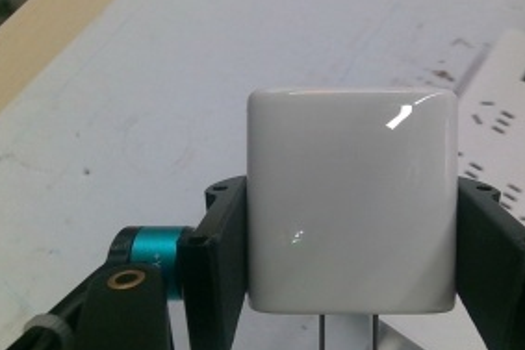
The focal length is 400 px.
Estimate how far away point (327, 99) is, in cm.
9.3
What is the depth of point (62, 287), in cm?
26.2
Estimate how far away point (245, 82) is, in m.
0.302
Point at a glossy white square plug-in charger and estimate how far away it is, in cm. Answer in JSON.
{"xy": [351, 189], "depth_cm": 9.3}
